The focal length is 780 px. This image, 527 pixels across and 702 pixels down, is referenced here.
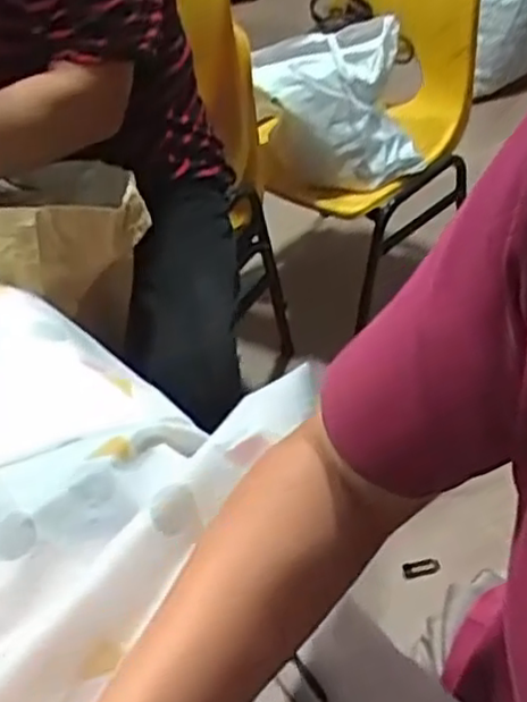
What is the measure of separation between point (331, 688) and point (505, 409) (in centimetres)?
21.6

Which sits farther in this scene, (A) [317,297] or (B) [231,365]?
(A) [317,297]

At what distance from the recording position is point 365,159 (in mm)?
1239

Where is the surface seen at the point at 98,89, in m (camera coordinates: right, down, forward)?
(-0.162, -0.256, 0.775)

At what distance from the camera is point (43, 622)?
0.443 meters

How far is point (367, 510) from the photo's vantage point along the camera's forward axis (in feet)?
1.267

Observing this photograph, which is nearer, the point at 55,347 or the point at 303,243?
the point at 55,347

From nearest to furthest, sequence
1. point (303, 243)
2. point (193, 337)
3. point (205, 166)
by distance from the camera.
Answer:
point (193, 337) → point (205, 166) → point (303, 243)

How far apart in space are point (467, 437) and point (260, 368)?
1062 mm

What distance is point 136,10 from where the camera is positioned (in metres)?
0.796

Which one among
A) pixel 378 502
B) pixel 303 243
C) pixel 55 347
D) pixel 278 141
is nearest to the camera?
pixel 378 502

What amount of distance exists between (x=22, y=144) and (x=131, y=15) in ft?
0.542

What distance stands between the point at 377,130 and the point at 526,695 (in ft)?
3.530

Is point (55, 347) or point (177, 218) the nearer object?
point (55, 347)

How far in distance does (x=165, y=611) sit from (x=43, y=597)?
0.143 meters

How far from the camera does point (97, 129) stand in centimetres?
81.4

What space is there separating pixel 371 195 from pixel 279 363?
342 mm

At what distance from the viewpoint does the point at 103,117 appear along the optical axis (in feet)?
2.645

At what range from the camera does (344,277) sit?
5.812ft

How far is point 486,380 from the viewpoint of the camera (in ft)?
1.010

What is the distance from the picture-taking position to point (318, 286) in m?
1.741

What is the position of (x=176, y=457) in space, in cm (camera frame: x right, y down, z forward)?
(-6.2, 7.7, 55.3)

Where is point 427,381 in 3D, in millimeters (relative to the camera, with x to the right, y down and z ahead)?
(68, 13, 327)
